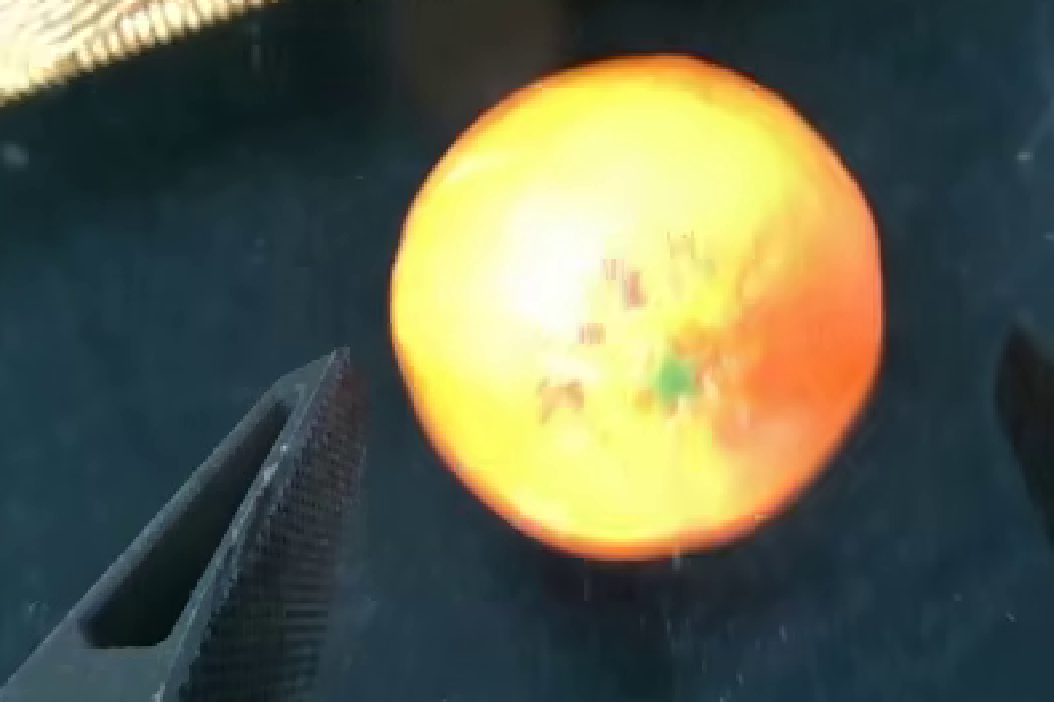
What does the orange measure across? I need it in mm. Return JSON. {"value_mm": 65}
